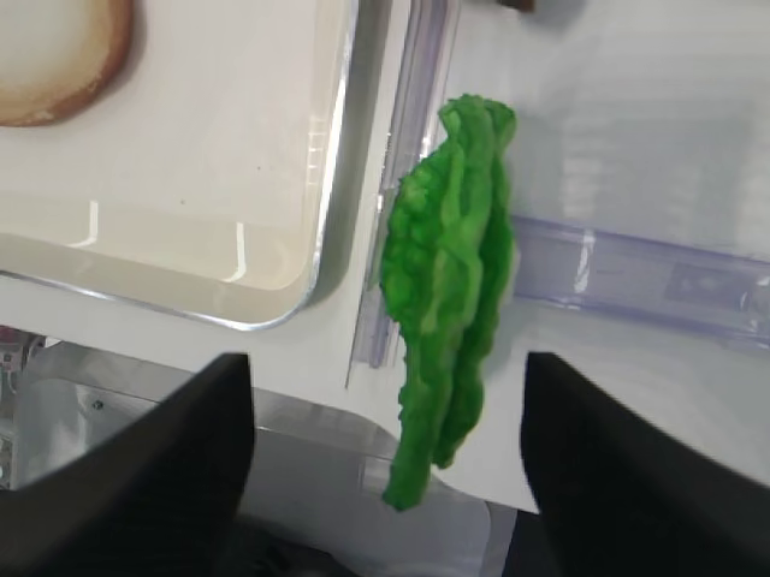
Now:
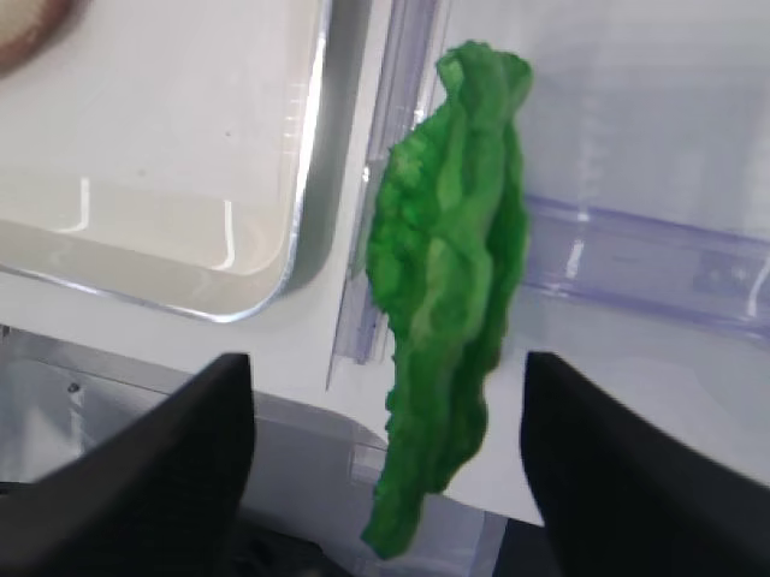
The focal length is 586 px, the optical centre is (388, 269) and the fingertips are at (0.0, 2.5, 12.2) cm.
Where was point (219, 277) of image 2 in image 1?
[246, 291]
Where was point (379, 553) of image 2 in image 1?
[395, 504]
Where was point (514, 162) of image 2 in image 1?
[501, 191]
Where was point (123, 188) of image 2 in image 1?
[162, 214]
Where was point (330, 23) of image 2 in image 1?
[350, 73]
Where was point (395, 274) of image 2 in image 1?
[405, 287]
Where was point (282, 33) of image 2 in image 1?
[307, 80]
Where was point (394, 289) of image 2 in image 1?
[404, 300]
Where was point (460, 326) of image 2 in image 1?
[459, 314]
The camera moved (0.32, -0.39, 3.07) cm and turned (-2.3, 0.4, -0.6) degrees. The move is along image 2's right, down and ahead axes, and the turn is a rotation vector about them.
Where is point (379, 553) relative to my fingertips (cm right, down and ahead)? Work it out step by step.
Same point in image 1: (395, 504)
Lens distortion: small
Without the rotation = (395, 504) rotated by (2.3, -0.4, 0.6) degrees = (389, 477)
Parallax in y = 477 - 553 = -76 px
Pixels from centre = 477 - 269 = 208 px
Depth = (focal length * move down - pixels from centre * move ahead) / parallax = (586 * (-0.39) - 208 * 3.07) / (-76) = (-228.54 - 638.56) / (-76) = -867.1 / (-76) = 11.4 cm
Right of the camera = (x - centre x) * depth / focal length = (379 - 388) * 11.4 / 586 = -0.2 cm
Down from the camera = (y - centre y) * depth / focal length = (553 - 269) * 11.4 / 586 = 5.5 cm
From the fingertips = (right, down, depth) - fingertips = (-0.2, 5.5, 11.4) - (0.0, 2.5, 12.2) = (-0.2, 3.0, -0.8) cm
If I closed now, would that point be between the fingertips? no
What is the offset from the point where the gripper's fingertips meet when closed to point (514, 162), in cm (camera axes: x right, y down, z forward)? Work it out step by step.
Same point in image 1: (501, 191)
Lens distortion: small, but the shift is too small to rely on once the turn is undone
Depth by eye ≈ 12.2 cm
Right of the camera = (x - centre x) * depth / focal length = (514 - 388) * 12.2 / 586 = 2.6 cm
Down from the camera = (y - centre y) * depth / focal length = (162 - 269) * 12.2 / 586 = -2.2 cm
From the fingertips = (right, down, depth) - fingertips = (2.6, -2.2, 12.2) - (0.0, 2.5, 12.2) = (2.6, -4.7, 0.0) cm
If I closed now, would that point be between the fingertips? no
